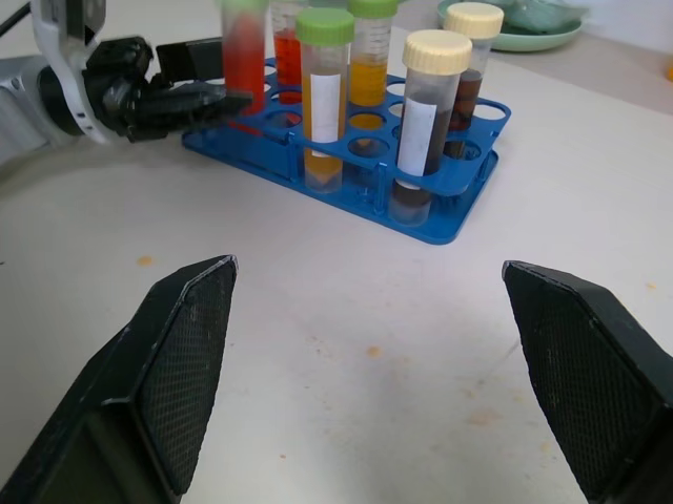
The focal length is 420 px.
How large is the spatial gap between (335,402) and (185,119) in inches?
7.91

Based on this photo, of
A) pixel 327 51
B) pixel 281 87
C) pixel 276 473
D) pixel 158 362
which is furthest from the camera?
pixel 281 87

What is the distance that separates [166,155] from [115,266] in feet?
0.41

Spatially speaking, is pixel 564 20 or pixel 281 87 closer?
pixel 281 87

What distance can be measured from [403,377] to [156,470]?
0.17 meters

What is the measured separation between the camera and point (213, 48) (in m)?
0.30

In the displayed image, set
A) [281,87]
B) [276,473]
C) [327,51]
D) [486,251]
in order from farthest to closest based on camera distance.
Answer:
[281,87] → [486,251] → [327,51] → [276,473]

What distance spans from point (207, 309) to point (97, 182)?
0.970 ft

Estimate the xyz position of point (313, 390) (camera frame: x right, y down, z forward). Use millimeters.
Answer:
(-9, 68, 207)

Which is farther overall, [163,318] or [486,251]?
[486,251]

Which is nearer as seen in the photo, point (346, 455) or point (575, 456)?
point (575, 456)

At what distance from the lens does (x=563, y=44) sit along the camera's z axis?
576 millimetres

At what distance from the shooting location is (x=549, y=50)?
0.56 metres

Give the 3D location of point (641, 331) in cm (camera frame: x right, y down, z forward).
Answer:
(5.0, 1.3, 6.7)

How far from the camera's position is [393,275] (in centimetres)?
26.3

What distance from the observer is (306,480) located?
17.9 centimetres

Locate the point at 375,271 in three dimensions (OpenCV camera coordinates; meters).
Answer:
(0.028, 0.012, 0.265)

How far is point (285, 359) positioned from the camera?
0.715 feet

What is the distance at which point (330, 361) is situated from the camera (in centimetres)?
21.8

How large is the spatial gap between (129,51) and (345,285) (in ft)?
0.69

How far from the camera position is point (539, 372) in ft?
0.28

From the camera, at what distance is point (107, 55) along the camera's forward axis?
0.27m

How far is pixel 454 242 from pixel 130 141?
9.33 inches
